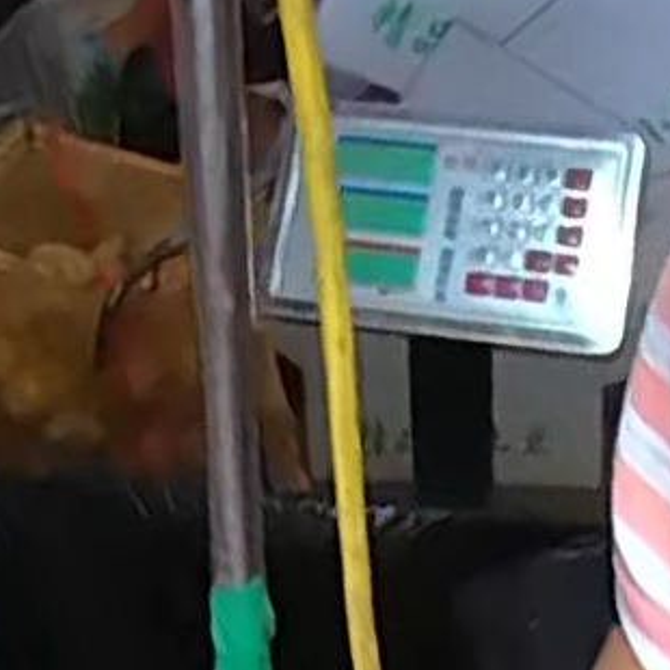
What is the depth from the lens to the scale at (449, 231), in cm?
97.1
